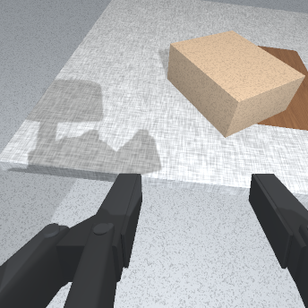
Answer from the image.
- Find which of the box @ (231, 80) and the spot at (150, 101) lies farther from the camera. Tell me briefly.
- The spot at (150, 101) sits farther back.
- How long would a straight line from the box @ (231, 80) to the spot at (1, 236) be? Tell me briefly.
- About 48.1in.
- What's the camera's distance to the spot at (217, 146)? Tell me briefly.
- Around 16.1in.
